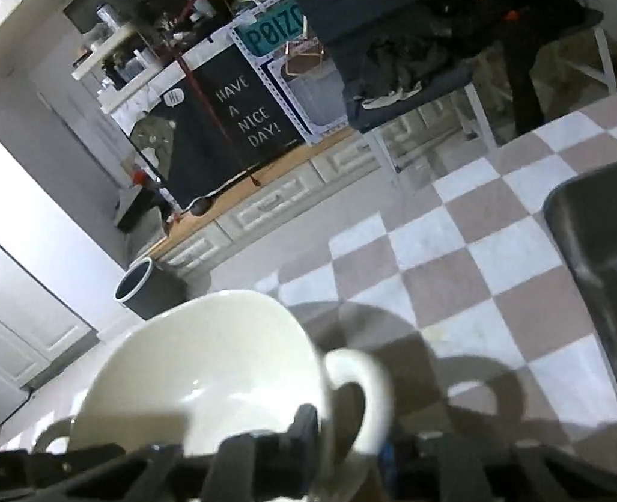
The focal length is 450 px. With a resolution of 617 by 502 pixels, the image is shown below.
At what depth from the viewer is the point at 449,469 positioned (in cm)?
7.4

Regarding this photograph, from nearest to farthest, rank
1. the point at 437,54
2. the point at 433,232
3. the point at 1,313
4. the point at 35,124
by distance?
1. the point at 433,232
2. the point at 437,54
3. the point at 35,124
4. the point at 1,313

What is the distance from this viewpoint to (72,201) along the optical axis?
1.870 meters

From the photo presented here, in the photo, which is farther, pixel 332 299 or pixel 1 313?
pixel 1 313

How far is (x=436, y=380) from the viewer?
0.609ft

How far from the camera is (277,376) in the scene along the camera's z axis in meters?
0.193

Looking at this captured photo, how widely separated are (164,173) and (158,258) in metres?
0.394

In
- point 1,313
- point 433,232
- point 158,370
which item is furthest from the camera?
point 1,313

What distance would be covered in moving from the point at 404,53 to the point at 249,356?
4.407ft

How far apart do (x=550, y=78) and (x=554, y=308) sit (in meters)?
1.763

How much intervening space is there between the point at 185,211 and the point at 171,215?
114 mm

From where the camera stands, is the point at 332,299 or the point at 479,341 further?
the point at 332,299

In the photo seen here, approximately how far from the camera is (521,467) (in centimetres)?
7.0

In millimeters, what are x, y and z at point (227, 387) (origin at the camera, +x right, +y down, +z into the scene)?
(-41, 67, 213)

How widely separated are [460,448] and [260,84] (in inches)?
68.02

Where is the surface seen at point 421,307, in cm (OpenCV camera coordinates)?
(5.7, 2.8, 22.0)

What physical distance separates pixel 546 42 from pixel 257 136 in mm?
1145

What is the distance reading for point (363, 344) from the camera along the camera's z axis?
0.735ft

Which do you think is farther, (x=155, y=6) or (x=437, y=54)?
(x=155, y=6)

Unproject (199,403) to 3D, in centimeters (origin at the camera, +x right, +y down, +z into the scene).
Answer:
(-5.7, 7.7, 21.7)

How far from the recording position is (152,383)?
0.219m

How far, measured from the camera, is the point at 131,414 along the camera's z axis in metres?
0.212

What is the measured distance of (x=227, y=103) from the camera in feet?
5.564
